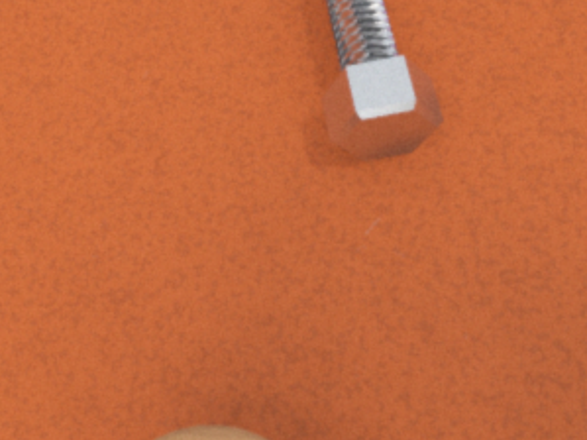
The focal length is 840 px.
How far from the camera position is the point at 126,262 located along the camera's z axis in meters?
0.223

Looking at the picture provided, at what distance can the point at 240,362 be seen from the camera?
21.0 cm

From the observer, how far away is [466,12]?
245mm

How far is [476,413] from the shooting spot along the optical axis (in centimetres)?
20.0

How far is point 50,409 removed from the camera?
0.209m

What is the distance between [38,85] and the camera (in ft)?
0.824

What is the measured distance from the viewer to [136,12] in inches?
10.19

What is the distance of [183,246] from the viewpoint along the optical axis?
0.734 feet
